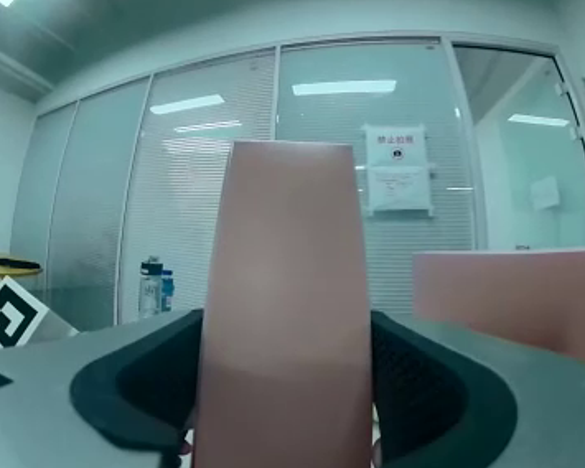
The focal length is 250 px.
> How far away does point (343, 124) sit from the point where this was shot?
1.29 meters
> does the camera sit more than 0.7 meters from point (135, 28)
(yes/no)
Yes
> Point (277, 42) is it farther from camera than point (160, 84)? (yes/no)
No
> Point (330, 267) is how far from the camera?
0.09 meters
> Compute the depth of point (213, 112) in camera coordinates.
1.47 meters
> how far is point (117, 248) from point (343, 124) in real life
1.72 meters
> Can you measure point (135, 28) to point (160, 84)?
0.99 meters
> Along the viewing direction, how far away is point (117, 248)?
1.56 meters
